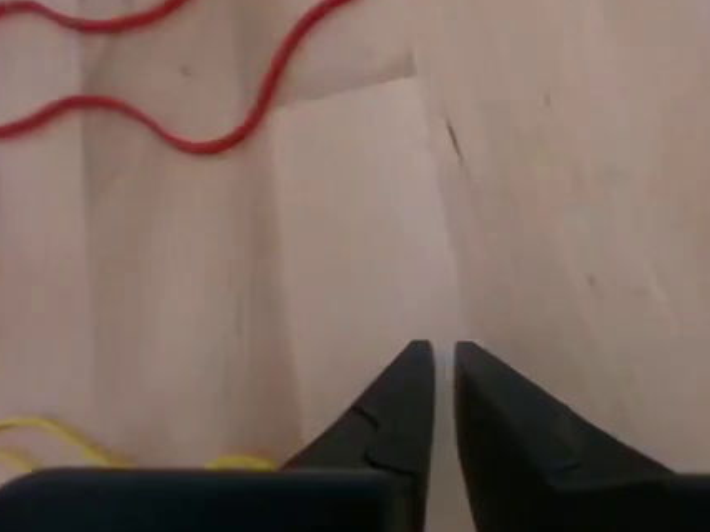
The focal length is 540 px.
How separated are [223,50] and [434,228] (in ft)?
0.25

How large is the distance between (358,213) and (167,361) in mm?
57

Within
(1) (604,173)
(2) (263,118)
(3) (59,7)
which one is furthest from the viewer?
(3) (59,7)

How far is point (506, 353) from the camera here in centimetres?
11.4

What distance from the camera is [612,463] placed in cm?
5.9

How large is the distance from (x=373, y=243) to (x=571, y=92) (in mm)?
59

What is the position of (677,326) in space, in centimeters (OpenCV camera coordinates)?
(6.8, 1.3, 10.7)

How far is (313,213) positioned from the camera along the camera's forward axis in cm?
13.1

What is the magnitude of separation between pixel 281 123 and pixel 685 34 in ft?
0.33

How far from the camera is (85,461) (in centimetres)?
13.0

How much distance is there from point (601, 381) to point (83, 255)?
128mm

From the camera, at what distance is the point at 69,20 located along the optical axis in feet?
0.53

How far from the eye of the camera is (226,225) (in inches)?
5.35

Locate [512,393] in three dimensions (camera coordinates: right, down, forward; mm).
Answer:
(24, 19, 79)

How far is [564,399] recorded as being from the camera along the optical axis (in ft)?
0.36

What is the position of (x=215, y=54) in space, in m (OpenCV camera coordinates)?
(-0.037, -0.057, 0.149)

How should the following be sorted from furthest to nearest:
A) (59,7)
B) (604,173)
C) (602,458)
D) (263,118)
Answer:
(59,7) > (263,118) > (604,173) > (602,458)

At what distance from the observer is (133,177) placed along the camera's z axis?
14.5 centimetres

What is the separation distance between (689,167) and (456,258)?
0.183ft

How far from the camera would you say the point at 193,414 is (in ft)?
0.42

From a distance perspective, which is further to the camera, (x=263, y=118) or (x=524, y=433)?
(x=263, y=118)

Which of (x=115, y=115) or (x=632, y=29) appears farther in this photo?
(x=115, y=115)

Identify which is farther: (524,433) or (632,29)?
(632,29)
